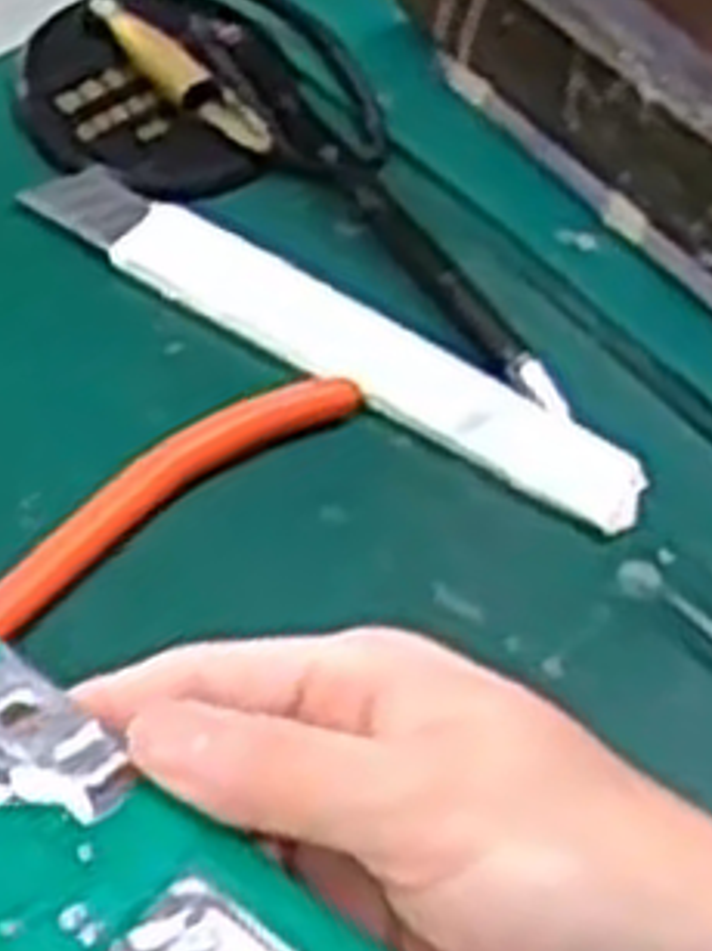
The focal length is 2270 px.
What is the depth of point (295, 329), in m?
0.501
